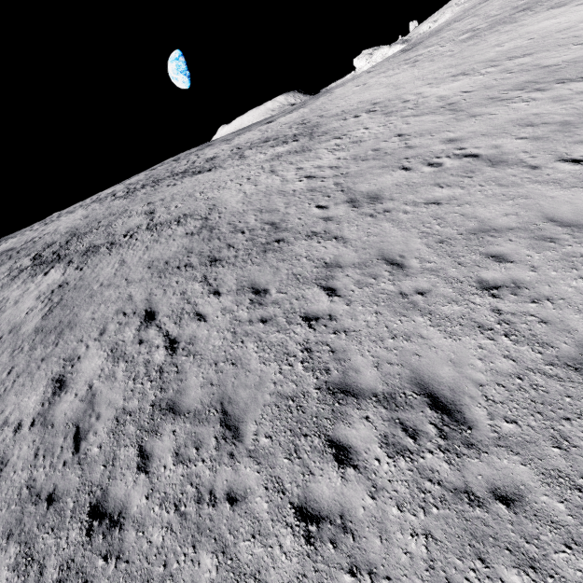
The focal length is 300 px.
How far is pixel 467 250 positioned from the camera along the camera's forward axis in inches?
304

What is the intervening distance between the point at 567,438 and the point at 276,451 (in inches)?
179

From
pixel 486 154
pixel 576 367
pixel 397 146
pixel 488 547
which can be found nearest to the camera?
pixel 488 547

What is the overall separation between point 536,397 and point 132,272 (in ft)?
48.3

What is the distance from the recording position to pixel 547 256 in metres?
6.76

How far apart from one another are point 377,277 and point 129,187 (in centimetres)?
4597

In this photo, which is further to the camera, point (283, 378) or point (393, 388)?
point (283, 378)

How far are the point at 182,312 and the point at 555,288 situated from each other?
9.87 m

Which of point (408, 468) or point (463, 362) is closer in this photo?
point (408, 468)

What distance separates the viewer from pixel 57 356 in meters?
10.3

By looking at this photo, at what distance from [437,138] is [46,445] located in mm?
17175

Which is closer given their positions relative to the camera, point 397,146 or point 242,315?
point 242,315

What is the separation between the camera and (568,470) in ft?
13.6

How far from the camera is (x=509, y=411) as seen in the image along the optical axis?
4.85 m

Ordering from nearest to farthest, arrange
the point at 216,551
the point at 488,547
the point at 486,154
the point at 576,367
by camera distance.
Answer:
the point at 488,547 → the point at 216,551 → the point at 576,367 → the point at 486,154

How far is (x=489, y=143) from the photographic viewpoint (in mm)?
11118

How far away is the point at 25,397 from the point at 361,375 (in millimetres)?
10050

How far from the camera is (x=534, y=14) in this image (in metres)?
19.2

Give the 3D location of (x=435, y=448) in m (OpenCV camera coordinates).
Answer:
(2.31, 2.52, 4.81)

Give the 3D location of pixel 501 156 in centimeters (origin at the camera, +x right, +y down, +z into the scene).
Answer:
(726, -469, 1024)

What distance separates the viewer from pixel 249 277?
1019 centimetres

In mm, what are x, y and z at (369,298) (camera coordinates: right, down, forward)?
(2010, 159, 7648)

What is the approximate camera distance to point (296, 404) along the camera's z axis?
6.15m
